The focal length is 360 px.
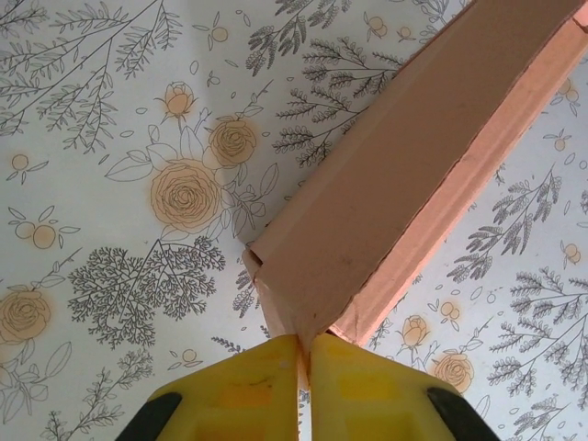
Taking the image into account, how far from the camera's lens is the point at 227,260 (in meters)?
0.207

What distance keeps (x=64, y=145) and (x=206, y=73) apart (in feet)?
0.291

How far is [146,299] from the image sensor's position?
19.9 cm

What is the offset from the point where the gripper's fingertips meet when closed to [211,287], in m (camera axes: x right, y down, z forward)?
(-0.051, 0.004, 0.112)

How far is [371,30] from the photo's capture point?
0.228 m

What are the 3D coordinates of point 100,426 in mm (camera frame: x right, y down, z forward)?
(-107, 112, 193)

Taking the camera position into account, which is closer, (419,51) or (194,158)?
(194,158)

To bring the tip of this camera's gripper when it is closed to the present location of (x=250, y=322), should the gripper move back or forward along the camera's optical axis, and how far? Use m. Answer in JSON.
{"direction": "forward", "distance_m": 0.114}

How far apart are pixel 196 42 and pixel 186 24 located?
0.48 inches

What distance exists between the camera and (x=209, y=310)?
20.5 centimetres

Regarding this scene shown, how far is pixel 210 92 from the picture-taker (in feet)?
0.689

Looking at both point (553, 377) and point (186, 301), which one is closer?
point (186, 301)

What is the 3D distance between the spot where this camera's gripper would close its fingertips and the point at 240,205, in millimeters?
129

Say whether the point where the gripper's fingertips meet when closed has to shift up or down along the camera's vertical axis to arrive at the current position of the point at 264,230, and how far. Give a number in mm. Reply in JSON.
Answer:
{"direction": "up", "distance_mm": 29}

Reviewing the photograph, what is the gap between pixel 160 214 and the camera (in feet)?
0.664

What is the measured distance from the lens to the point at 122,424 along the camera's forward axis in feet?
0.639

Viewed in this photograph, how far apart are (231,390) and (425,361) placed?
0.187 metres

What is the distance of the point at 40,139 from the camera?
0.194 meters

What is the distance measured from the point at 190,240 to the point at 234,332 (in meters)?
0.059

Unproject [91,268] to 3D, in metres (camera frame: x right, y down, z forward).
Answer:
(-0.113, 0.026, 0.196)

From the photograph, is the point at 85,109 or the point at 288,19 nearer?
the point at 85,109

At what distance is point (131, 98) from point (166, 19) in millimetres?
52

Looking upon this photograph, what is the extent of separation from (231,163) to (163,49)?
0.251ft

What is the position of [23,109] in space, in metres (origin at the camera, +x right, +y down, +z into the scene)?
(-0.149, -0.061, 0.193)

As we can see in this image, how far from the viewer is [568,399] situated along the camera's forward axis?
23.9cm
